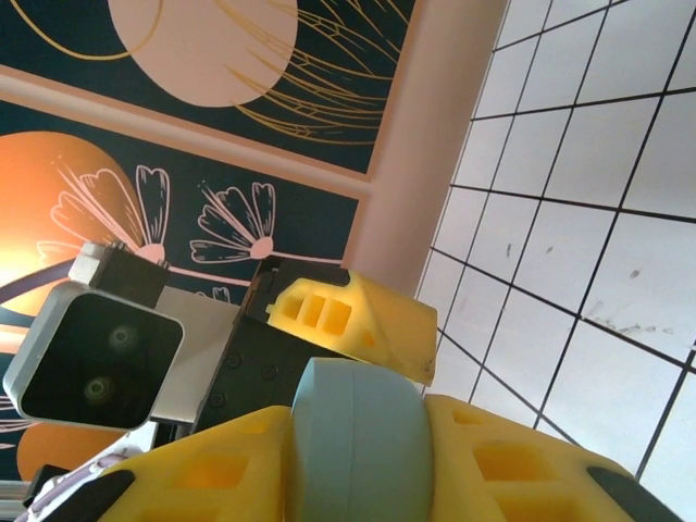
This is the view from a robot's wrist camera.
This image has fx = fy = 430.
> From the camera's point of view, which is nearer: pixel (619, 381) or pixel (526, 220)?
pixel (619, 381)
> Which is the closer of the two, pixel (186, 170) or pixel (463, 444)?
pixel (463, 444)
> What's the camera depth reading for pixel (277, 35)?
~24.7 in
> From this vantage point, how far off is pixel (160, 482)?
~2.5 in
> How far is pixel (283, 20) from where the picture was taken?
~24.6 in
